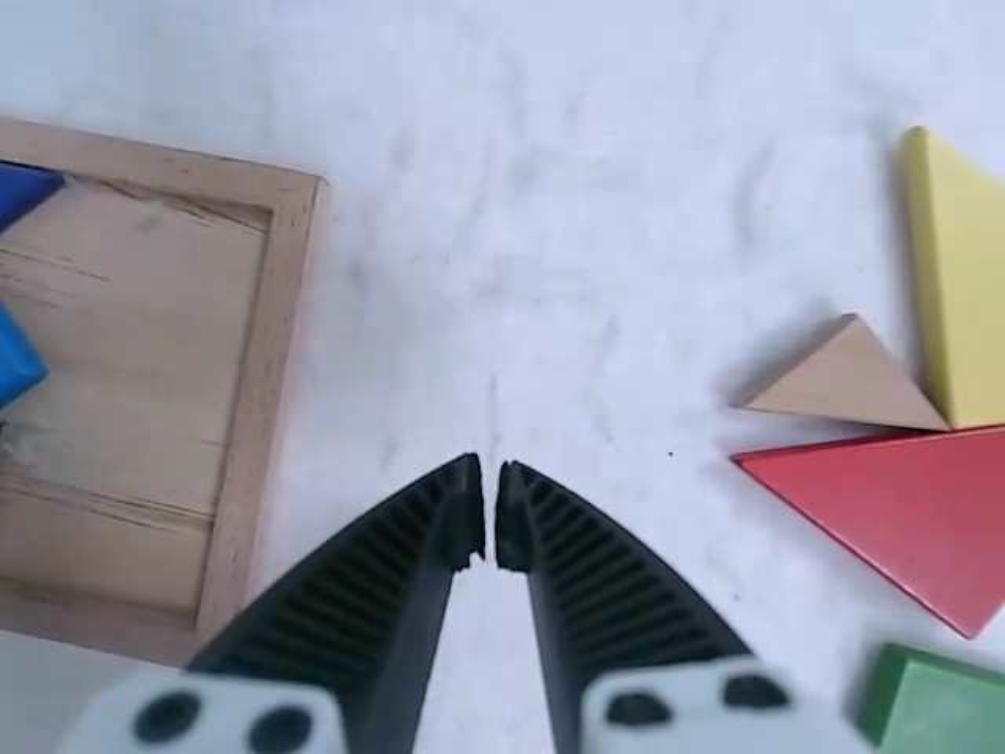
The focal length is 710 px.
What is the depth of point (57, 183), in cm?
16.8
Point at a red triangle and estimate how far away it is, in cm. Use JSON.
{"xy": [897, 501], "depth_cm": 15.8}
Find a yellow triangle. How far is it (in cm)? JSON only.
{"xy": [958, 285], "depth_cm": 15.6}
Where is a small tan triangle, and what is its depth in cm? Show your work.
Location: (848, 385)
Edge pixels: (841, 419), (853, 313)
Size in the image = √((853 - 841)² + (419 - 313)²) = 107 px
Actual size ≈ 2.3 cm
Distance = focal length · actual size / size in the image = 710 · 2.3 / 107 = 15.3 cm
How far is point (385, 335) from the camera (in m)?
0.17
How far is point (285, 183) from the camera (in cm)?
16.5
